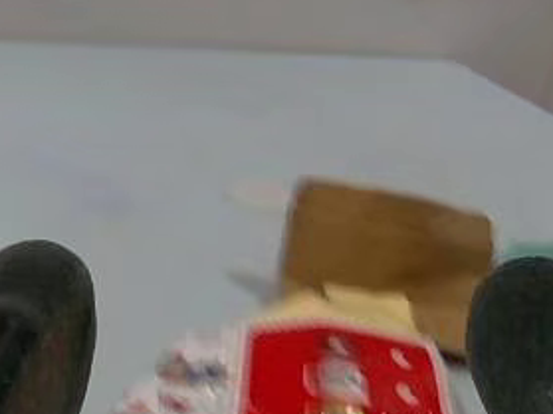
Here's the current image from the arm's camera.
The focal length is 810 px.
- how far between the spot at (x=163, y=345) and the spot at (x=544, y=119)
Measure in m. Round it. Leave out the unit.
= 0.59
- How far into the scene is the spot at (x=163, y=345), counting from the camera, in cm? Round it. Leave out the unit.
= 35
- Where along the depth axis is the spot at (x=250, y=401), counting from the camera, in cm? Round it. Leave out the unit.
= 29
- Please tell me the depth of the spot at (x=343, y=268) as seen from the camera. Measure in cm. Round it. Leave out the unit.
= 40
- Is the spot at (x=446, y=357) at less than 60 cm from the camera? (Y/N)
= Y
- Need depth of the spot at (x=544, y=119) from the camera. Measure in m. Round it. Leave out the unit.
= 0.82
